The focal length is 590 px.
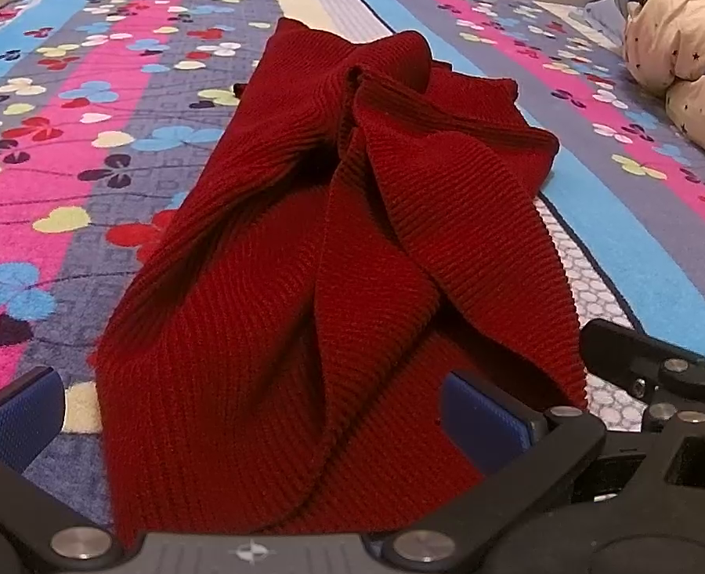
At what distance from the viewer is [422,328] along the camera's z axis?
0.340m

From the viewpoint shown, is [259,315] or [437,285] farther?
[437,285]

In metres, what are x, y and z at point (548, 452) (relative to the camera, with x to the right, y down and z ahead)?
(0.032, 0.026, 0.087)

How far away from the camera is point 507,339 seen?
32.1cm

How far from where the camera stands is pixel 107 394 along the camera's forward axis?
0.855 ft

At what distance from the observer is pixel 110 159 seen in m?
0.501

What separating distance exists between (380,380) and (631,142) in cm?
66.2

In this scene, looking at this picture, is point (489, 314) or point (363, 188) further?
point (363, 188)

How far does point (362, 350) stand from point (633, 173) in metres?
0.534

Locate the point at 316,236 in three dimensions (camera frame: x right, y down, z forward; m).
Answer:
(-0.023, -0.032, 0.369)

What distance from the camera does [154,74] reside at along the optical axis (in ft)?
2.276

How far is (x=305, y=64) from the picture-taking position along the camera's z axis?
1.926ft

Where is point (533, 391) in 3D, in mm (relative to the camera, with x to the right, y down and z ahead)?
(101, 59, 310)

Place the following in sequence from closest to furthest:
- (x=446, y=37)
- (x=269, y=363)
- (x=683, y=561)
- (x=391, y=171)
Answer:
(x=683, y=561)
(x=269, y=363)
(x=391, y=171)
(x=446, y=37)

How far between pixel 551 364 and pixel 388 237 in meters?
0.143

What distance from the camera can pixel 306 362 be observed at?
0.987 feet

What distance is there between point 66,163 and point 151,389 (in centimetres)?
32.7

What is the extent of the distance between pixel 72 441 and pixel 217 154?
264 millimetres

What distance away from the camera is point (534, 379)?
315 mm

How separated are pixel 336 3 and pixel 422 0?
0.309m

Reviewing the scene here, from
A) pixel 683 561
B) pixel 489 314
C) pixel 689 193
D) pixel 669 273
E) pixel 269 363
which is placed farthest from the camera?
pixel 689 193

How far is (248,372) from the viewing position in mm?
276

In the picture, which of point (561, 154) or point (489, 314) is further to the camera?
point (561, 154)
